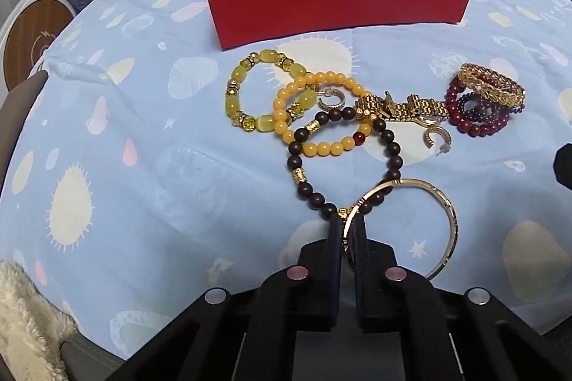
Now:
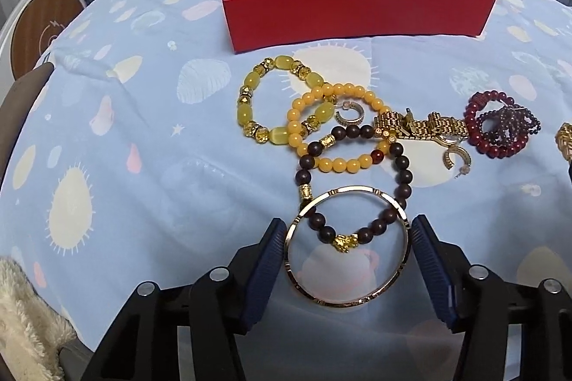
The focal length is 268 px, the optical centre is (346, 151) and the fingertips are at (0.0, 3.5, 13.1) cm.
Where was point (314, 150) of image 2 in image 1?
[301, 137]
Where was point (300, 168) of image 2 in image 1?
[290, 154]
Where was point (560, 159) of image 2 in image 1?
[543, 136]
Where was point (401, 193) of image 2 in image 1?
[393, 164]
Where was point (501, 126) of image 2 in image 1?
[481, 105]
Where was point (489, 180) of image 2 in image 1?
[471, 157]
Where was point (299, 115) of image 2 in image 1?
[284, 104]
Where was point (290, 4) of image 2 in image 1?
[272, 1]
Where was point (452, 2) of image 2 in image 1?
out of view
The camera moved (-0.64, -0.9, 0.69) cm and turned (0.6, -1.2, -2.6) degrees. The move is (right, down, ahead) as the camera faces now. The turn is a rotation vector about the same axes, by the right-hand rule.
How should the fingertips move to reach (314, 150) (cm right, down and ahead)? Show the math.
In image 1: (301, 137)
Lens distortion: too large to triangulate
Depth ≈ 14.0 cm
Right of the camera = (x − centre x) × depth / focal length = (314 − 346) × 14.0 / 268 = -1.7 cm
Down from the camera = (y − centre y) × depth / focal length = (150 − 151) × 14.0 / 268 = -0.1 cm
From the fingertips = (right, down, depth) − fingertips = (-1.7, -0.1, 14.0) − (0.0, 3.5, 13.1) = (-1.7, -3.6, 0.9) cm
Between the fingers? no
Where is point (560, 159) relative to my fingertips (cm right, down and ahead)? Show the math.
In image 1: (543, 136)
Lens distortion: too large to triangulate
Depth ≈ 16.0 cm
Right of the camera ≈ 16.7 cm
Down from the camera ≈ 0.6 cm
From the fingertips = (right, down, depth) − fingertips = (16.7, 0.6, 16.0) − (0.0, 3.5, 13.1) = (16.7, -2.9, 2.9) cm
Between the fingers? no
